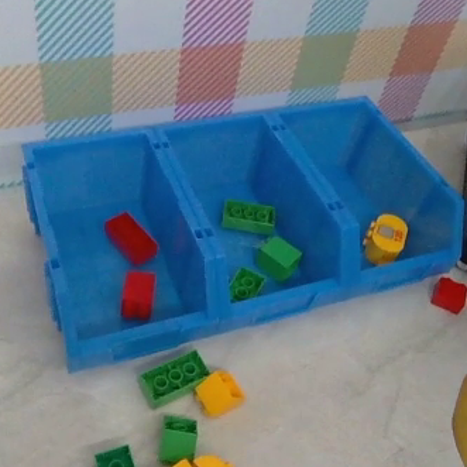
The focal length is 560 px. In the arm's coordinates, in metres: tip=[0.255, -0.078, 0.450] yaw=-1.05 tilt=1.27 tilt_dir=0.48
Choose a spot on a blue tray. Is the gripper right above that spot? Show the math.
Blue tray: at (52, 264)
Going straight down, the gripper lands: below the picture
Gap right in the picture ≈ -0.076 m
Gap up in the picture ≈ 0.285 m
Picture right, in the arm's axes = (cos(yaw), sin(yaw)) = (cos(-1.05), sin(-1.05)) = (0.498, -0.867)
Picture up, in the arm's axes = (-sin(yaw), cos(yaw)) = (0.867, 0.498)
Move = gap right × picture right + gap up × picture up = -0.076 × (0.498, -0.867) + 0.285 × (0.867, 0.498) = (0.209, 0.208) m
New position = tip + move = (0.255, -0.078) + (0.209, 0.208) = (0.464, 0.130) m
Length of the move = √(0.209² + 0.208²) = 0.295 m
Lined up (within 0.02 m)? 0.295 ≥ 0.02, so no
